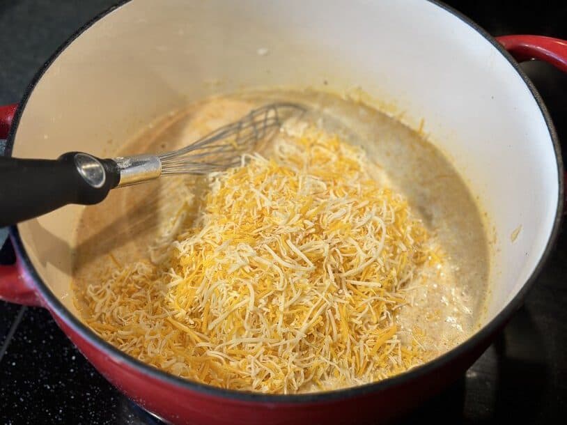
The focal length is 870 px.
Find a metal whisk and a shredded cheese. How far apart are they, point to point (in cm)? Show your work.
Metal whisk: pixel (209, 147), depth ≈ 49.3 cm
Shredded cheese: pixel (276, 277), depth ≈ 40.9 cm
Difference in the image plane ≈ 7.8 cm
Depth difference = 49.3 - 40.9 = 8.4 cm
Straight-line distance = √(difference in the image plane² + depth difference²) = √(7.8² + 8.4²) = 11.5 cm
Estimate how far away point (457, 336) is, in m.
0.425
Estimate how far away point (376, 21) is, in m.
0.474
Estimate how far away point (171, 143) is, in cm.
50.1
